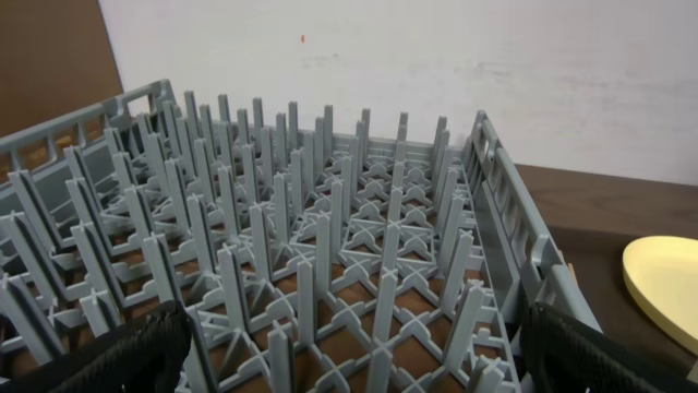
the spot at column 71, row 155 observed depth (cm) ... 35
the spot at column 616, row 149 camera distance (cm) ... 56
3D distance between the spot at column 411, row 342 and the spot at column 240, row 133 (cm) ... 38
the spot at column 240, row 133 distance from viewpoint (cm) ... 52
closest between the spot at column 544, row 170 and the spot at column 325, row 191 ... spot at column 325, row 191
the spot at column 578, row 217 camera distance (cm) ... 46
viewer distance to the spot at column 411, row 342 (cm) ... 27
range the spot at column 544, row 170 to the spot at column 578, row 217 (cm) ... 14
